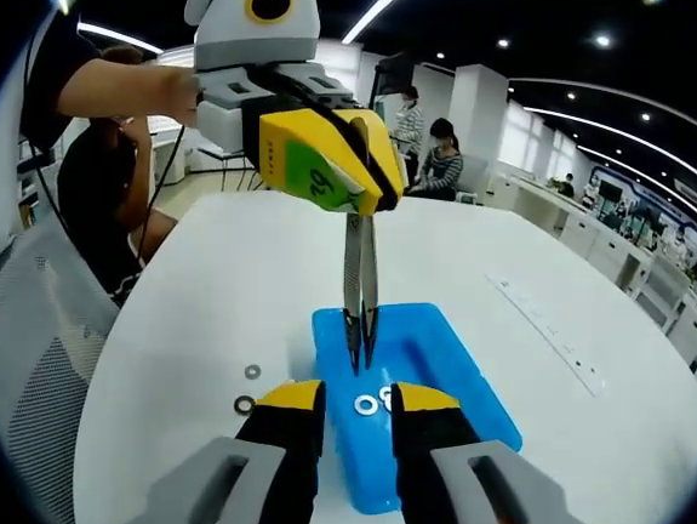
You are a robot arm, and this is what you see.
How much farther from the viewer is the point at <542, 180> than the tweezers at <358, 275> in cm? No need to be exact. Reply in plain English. About 410 cm.
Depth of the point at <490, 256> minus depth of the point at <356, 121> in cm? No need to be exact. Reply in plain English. The point at <490, 256> is farther by 41 cm.
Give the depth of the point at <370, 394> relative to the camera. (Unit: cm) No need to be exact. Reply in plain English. It's about 20 cm away.
